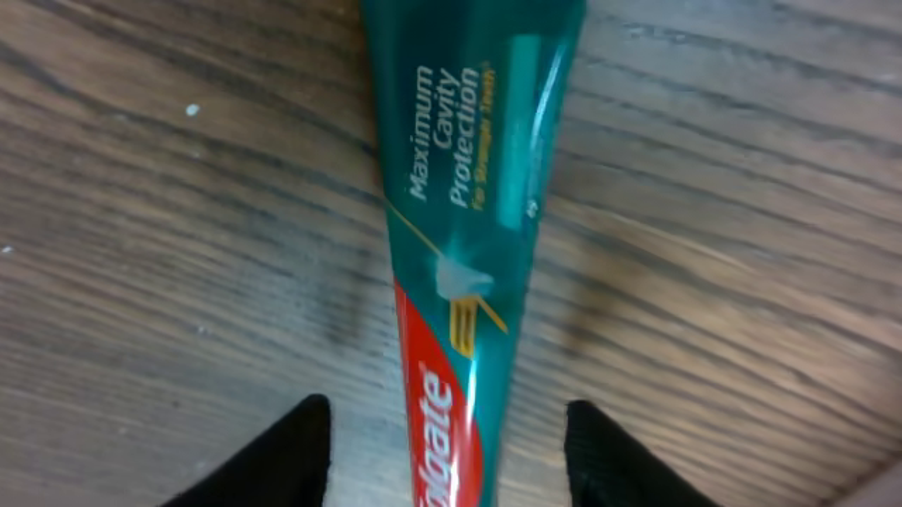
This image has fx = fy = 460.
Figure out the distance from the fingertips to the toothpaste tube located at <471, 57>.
69 mm.
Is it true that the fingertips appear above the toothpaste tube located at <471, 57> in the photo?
No.
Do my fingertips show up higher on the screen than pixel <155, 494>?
Yes.
